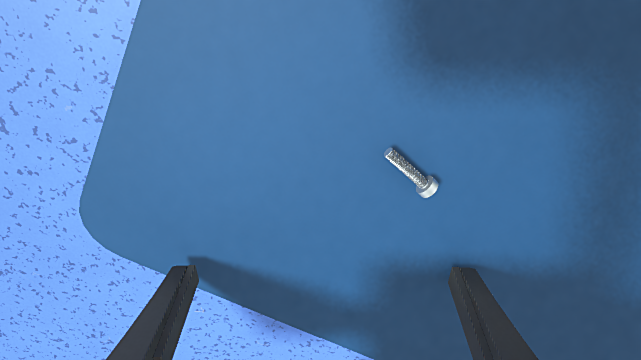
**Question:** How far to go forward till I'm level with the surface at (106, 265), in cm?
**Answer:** about 0.6 cm

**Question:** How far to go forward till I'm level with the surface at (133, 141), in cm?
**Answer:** about 0.5 cm

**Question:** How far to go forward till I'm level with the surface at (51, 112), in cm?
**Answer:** about 0.7 cm

